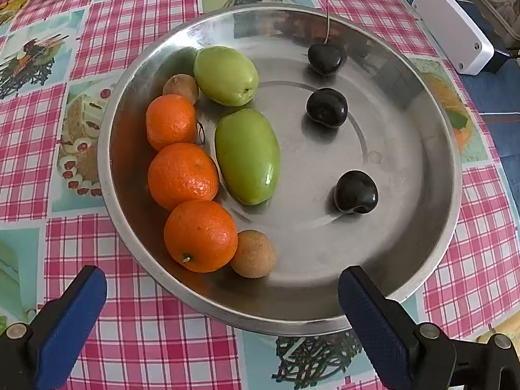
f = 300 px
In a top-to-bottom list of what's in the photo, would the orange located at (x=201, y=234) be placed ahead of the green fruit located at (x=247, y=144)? no
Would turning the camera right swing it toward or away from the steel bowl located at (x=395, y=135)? toward
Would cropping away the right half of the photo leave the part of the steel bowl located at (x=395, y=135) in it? no
